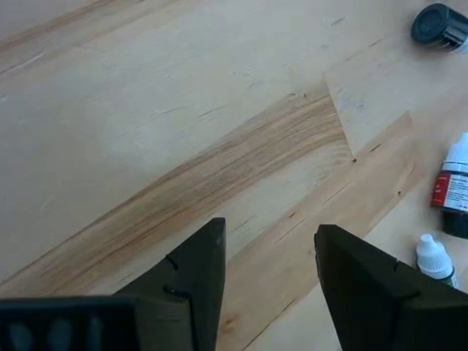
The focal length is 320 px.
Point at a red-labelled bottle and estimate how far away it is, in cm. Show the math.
Location: (453, 186)
Opposite edges: (448, 210), (467, 132)
Size in the image = √((467 − 448)² + (210 − 132)²) = 80 px
Real size ≈ 4.8 cm
Distance from the camera = focal length × real size / size in the image = 320 × 4.8 / 80 = 19.2 cm
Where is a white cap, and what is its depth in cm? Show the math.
Location: (434, 262)
Opposite edges: (420, 238), (443, 278)
Size in the image = √((443 − 420)² + (278 − 238)²) = 46 px
Real size ≈ 2.6 cm
Distance from the camera = focal length × real size / size in the image = 320 × 2.6 / 46 = 18.1 cm
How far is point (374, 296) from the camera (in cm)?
6.9
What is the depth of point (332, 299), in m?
0.090
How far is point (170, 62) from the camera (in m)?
0.107
